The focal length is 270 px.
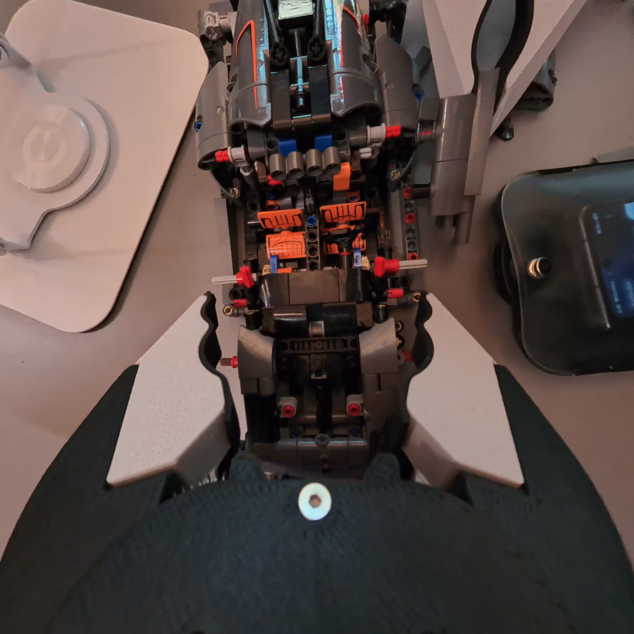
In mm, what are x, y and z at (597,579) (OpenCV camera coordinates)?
(46, 43, 43)

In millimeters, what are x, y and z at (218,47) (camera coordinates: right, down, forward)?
(-56, -153, 151)

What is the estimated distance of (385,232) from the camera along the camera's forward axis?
6.05 inches

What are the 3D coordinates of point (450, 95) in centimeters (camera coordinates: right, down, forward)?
(5.9, -9.8, 11.9)

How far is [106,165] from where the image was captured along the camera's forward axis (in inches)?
7.32

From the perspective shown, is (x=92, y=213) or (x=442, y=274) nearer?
(x=442, y=274)

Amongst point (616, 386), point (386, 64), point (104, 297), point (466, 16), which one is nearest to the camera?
point (466, 16)

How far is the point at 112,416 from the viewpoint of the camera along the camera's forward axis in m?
0.069

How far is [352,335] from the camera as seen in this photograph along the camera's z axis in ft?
0.423

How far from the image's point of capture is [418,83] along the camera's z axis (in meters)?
0.129

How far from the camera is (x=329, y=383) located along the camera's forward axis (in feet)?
0.438

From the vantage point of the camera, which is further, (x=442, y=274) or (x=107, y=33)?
(x=107, y=33)

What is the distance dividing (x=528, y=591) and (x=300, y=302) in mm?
107

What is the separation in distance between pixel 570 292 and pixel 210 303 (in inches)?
7.07

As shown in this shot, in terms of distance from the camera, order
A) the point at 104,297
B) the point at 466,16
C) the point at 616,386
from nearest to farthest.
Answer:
the point at 466,16 < the point at 616,386 < the point at 104,297

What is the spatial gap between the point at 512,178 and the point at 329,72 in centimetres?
12.5

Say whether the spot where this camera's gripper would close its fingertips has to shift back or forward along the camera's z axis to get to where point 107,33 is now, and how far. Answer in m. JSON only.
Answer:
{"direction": "forward", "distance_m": 0.043}

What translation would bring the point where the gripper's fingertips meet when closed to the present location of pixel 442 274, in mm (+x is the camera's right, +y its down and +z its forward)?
(77, -10, 11)

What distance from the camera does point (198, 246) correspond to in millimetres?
180

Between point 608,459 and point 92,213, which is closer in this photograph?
point 608,459

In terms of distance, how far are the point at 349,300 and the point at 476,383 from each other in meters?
0.063

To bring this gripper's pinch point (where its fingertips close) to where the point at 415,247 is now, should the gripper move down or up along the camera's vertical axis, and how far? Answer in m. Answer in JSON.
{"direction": "up", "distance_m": 0.024}

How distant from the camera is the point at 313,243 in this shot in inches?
5.35

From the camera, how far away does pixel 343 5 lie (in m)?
0.120

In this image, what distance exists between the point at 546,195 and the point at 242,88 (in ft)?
0.537

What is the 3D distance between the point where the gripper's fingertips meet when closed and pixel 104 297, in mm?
147

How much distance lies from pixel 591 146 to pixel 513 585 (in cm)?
22.8
